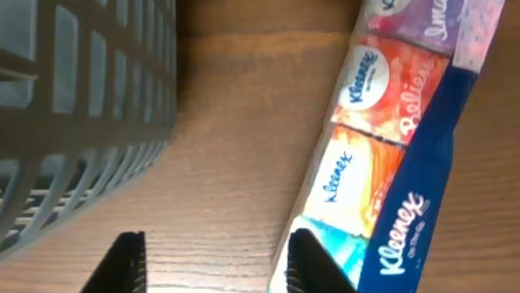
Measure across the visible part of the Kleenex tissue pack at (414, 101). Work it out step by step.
Actual span ≈ 6.5 cm
Edge pixels: (340, 78), (459, 115)
Span in the image = √((459 − 340)² + (115 − 78)²) = 125 px
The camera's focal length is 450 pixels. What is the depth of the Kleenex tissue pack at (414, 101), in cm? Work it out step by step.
Depth = focal length × actual span ÷ span in the image = 450 × 6.5 ÷ 125 = 23.4 cm
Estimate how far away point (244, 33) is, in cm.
31.9
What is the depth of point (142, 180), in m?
0.319
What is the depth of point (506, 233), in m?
0.280
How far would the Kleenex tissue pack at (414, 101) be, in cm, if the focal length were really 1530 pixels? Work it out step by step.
Depth = focal length × actual span ÷ span in the image = 1530 × 6.5 ÷ 125 = 79.6 cm
